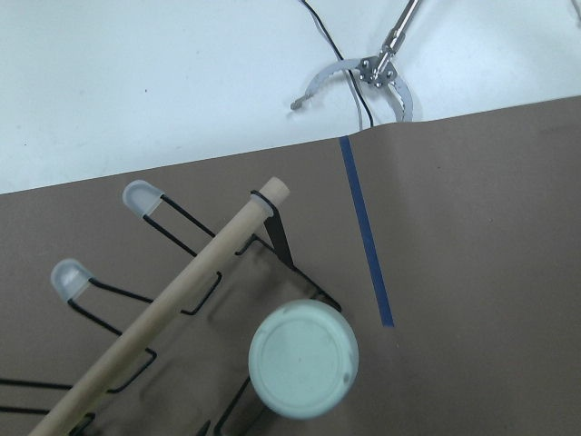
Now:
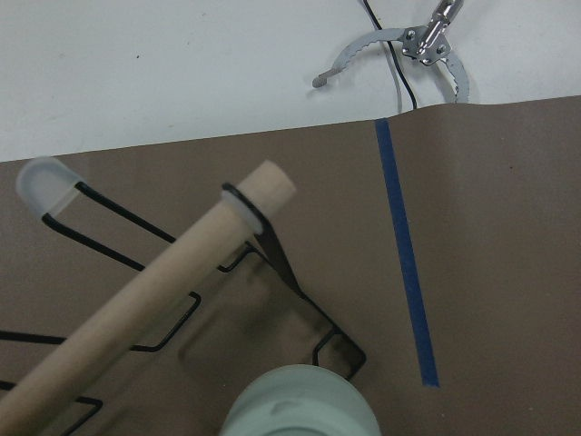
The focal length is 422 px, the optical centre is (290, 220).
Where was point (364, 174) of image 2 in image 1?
[333, 179]
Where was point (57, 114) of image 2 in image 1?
[82, 143]
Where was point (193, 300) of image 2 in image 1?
[217, 276]
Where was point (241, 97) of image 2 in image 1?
[233, 121]
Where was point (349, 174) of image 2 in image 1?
[323, 180]
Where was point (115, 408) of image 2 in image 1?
[165, 359]
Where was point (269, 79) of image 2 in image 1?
[254, 105]
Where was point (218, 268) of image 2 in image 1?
[235, 253]
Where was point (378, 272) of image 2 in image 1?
[347, 249]
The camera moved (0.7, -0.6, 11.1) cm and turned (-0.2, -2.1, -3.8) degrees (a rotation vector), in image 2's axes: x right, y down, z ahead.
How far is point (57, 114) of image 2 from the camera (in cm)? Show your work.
Match in image 1: (82, 143)
Lens distortion: small
With the camera's turn undone = (82, 143) rotated by (0.2, 2.1, 3.8) degrees = (106, 130)
Disparity in x = 106 - 57 = 49 px
Pixels from centre = 106 - 290 = -184 px
Depth = (focal length · move right - pixels from centre · move ahead) / disparity = (422 · 0.7 - (-184) · 11.1) / 49 = (295.4 - (-2042.4)) / 49 = 2337.8 / 49 = 47.7 cm
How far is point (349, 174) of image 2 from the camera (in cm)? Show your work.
Match in image 1: (323, 180)
Lens distortion: small
With the camera's turn undone = (323, 180) rotated by (0.2, 2.1, 3.8) degrees = (341, 181)
Disparity in x = 341 - 349 = -8 px, too small to triangulate
Depth by eye ≈ 31.7 cm
